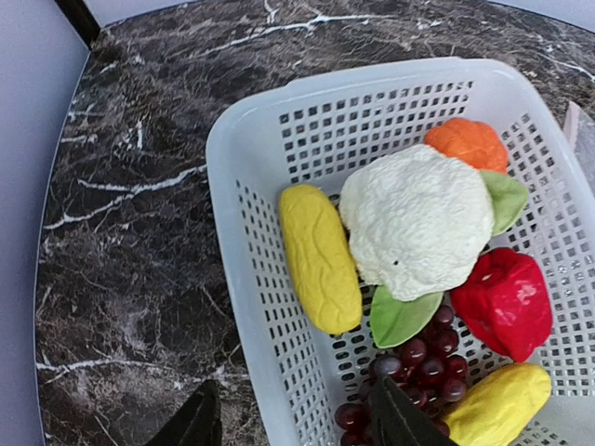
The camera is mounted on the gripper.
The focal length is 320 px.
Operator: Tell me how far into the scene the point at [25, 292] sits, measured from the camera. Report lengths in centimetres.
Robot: Roughly 27.5 cm from the viewpoint.
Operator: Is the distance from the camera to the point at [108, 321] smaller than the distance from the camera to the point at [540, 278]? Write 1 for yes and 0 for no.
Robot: 0
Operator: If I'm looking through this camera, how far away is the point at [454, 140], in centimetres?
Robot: The camera is 21.6 cm from the point at [454, 140].
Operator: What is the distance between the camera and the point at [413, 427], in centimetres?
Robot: About 6.1 cm from the camera.
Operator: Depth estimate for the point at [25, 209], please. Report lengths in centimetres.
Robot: The depth is 29.4 cm.
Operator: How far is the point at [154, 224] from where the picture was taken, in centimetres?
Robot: The camera is 29.3 cm from the point at [154, 224].
